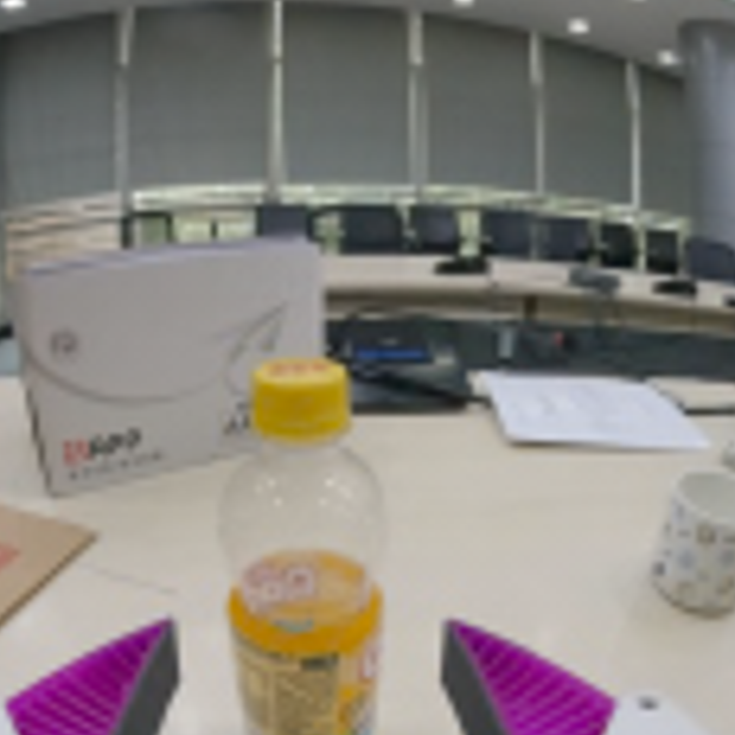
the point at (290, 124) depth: 15.8 ft.
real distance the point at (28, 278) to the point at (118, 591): 0.9 ft.
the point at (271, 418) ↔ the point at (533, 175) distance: 19.6 ft.
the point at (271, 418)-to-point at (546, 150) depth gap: 17.2 ft.
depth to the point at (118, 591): 1.2 ft.
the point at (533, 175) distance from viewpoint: 18.0 ft.
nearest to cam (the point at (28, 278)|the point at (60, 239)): The point at (28, 278).
